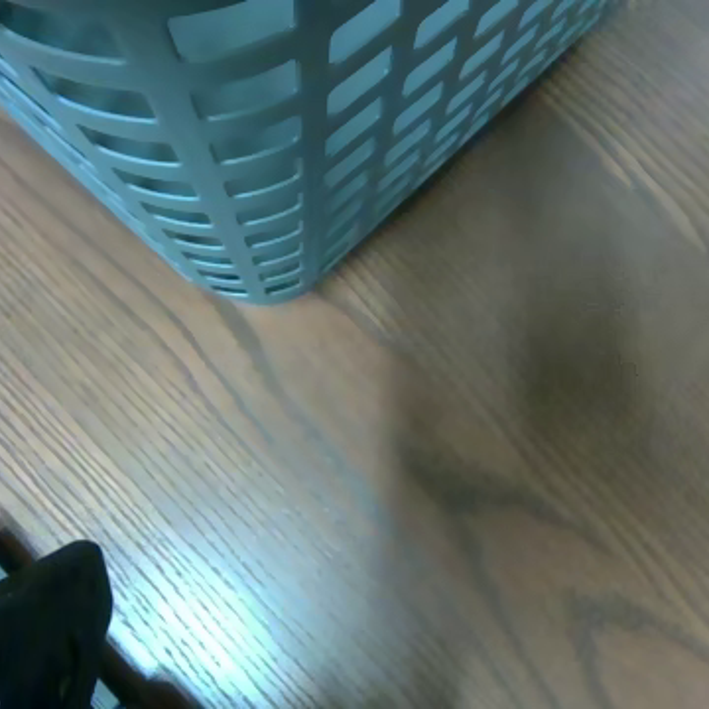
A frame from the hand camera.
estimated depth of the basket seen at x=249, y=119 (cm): 15.8
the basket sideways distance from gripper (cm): 4.1 to the left
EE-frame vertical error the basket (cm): 5.5 up
